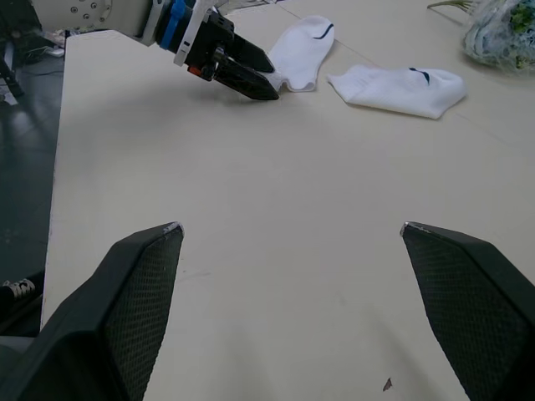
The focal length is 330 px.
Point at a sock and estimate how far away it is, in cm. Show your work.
Position in the image: (424, 92)
Opposite edges: (338, 76), (460, 98)
Span in pixels = √((460 - 338)² + (98 - 76)²) = 124 px
Real span ≈ 13.8 cm
Depth = focal length × real span / span in pixels = 330 × 13.8 / 124 = 36.7 cm
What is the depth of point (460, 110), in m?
0.338
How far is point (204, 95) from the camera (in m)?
0.375
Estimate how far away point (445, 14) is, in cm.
56.3
